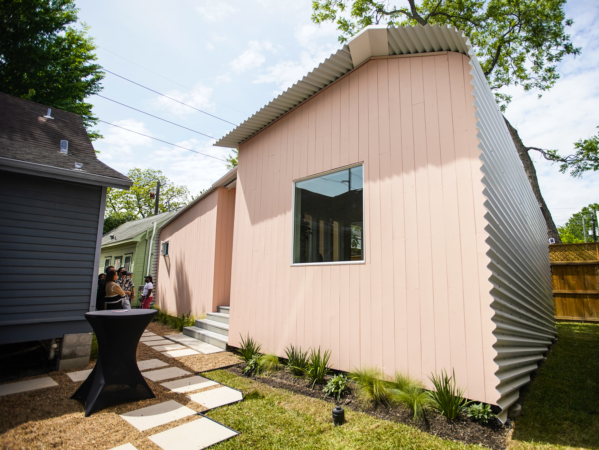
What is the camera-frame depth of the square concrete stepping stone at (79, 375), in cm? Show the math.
Edge pixels: (66, 374), (92, 369)
Actual size across the view: about 34.5 cm
Apparent size = sqrt((92 - 66)^2 + (374 - 369)^2) = 26 px
Focal length: about 320 px
Depth = focal length * actual size / apparent size = 320 * 34.5 / 26 = 424.6 cm
